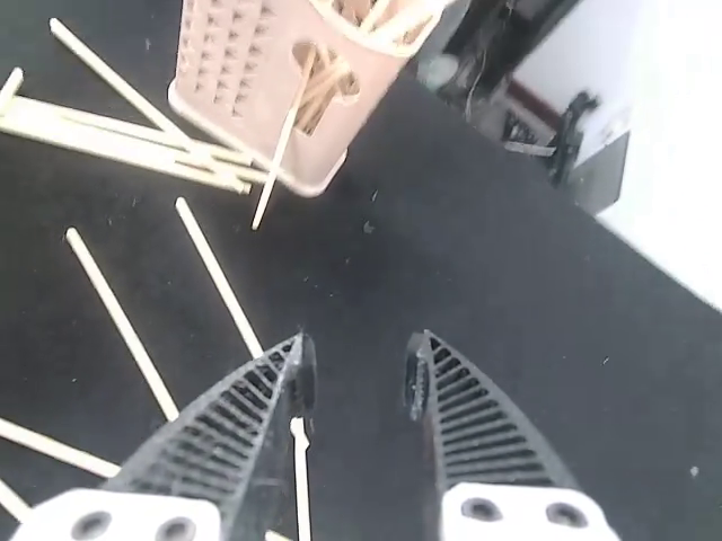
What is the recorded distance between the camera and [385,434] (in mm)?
361

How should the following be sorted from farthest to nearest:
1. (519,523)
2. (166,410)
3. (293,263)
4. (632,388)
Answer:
(632,388), (293,263), (166,410), (519,523)

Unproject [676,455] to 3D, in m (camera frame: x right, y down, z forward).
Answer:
(0.287, 0.172, 0.457)

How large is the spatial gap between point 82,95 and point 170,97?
6.0cm

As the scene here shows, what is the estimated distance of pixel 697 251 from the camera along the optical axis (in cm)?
84.2

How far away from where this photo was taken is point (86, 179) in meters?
0.347

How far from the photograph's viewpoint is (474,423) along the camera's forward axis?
9.5cm

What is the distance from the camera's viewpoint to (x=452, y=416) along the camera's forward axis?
0.097 m

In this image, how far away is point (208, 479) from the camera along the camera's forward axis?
0.085 meters

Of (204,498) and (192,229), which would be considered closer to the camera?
(204,498)

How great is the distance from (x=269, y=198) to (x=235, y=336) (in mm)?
113

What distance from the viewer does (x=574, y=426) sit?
426mm

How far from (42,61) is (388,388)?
345mm

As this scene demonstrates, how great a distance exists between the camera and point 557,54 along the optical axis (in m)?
1.280

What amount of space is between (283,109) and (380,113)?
5.54 inches

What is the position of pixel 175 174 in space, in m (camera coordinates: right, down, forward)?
(-0.131, -0.065, 0.374)

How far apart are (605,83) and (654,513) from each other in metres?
1.103

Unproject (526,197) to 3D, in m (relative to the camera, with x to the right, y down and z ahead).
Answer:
(0.170, -0.065, 0.509)

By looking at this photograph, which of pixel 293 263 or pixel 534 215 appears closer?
pixel 293 263

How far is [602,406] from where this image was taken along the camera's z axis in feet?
1.463

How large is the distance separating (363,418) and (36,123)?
11.92 inches

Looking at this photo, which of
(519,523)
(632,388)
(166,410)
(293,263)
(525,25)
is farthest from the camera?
(525,25)

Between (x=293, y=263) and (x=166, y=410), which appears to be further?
(x=293, y=263)
